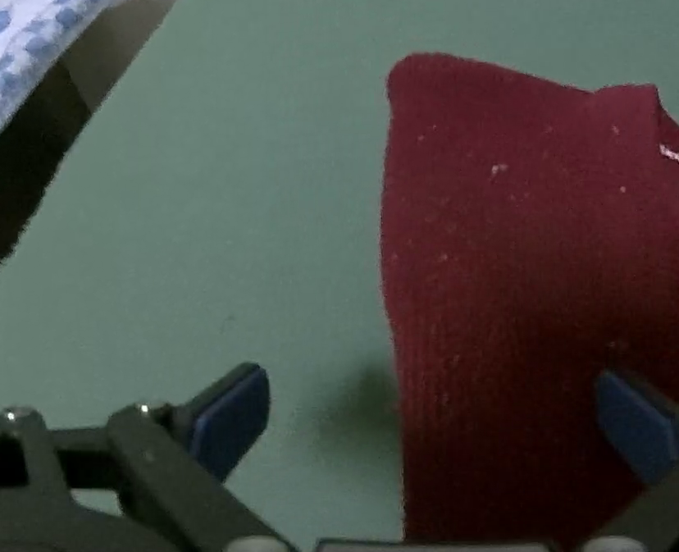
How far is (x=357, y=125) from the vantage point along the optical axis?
1.003ft

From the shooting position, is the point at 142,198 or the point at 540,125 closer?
the point at 540,125

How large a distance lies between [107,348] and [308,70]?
19.1 centimetres

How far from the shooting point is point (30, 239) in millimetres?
298

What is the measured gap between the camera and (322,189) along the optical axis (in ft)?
0.93

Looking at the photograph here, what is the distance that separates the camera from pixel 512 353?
160mm

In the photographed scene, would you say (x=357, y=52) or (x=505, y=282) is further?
(x=357, y=52)

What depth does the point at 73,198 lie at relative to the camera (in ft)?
1.01

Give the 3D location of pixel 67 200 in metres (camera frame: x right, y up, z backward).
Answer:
(-0.150, 0.038, -0.309)

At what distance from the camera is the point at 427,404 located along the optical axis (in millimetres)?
158

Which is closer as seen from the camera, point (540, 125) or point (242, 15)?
point (540, 125)

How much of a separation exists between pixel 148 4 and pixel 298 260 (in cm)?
52.0

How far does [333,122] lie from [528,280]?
172mm

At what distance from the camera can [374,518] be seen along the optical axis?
0.649ft

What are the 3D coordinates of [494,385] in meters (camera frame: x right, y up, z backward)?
(0.041, -0.029, -0.157)

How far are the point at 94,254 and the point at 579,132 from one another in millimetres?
225

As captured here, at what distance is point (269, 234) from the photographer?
27.4cm

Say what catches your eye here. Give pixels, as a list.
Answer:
- sweater (667, 272)
